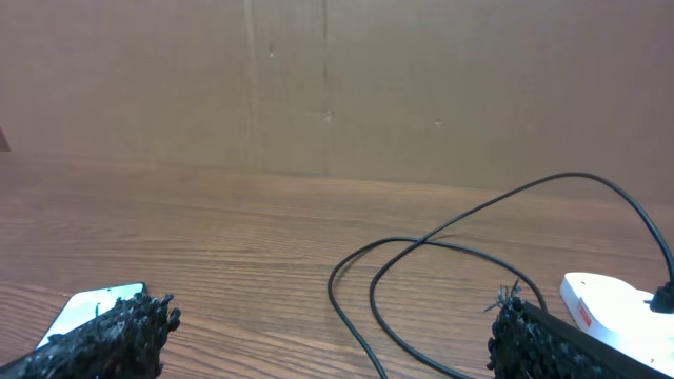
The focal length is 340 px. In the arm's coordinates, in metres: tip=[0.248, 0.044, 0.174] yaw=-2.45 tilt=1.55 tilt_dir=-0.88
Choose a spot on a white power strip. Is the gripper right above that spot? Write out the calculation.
White power strip: at (614, 316)
Going straight down, the gripper lands: below the picture
Error right in the picture ≈ 0.214 m
Error up in the picture ≈ 0.124 m
Picture right, in the arm's axes = (cos(yaw), sin(yaw)) = (cos(-2.45), sin(-2.45)) = (-0.770, -0.638)
Picture up, in the arm's axes = (-sin(yaw), cos(yaw)) = (0.638, -0.770)
Move = error right × picture right + error up × picture up = 0.214 × (-0.770, -0.638) + 0.124 × (0.638, -0.770) = (-0.086, -0.232) m
Goal = tip + move = (0.248, 0.044) + (-0.086, -0.232) = (0.162, -0.188) m
Distance to move = √((-0.086)² + (-0.232)²) = 0.247 m
Lined up (within 0.02 m)? 0.247 ≥ 0.02, so no
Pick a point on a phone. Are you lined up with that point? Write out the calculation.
Phone: at (82, 304)
Going straight down, the gripper lands: below the picture
Error right in the picture ≈ -0.264 m
Error up in the picture ≈ 0.193 m
Picture right, in the arm's axes = (cos(yaw), sin(yaw)) = (cos(-2.45), sin(-2.45)) = (-0.770, -0.638)
Picture up, in the arm's axes = (-sin(yaw), cos(yaw)) = (0.638, -0.770)
Move = error right × picture right + error up × picture up = -0.264 × (-0.770, -0.638) + 0.193 × (0.638, -0.770) = (0.326, 0.020) m
Goal = tip + move = (0.248, 0.044) + (0.326, 0.020) = (0.574, 0.064) m
Distance to move = √(0.326² + 0.020²) = 0.327 m
Lined up (within 0.02 m)? 0.327 ≥ 0.02, so no
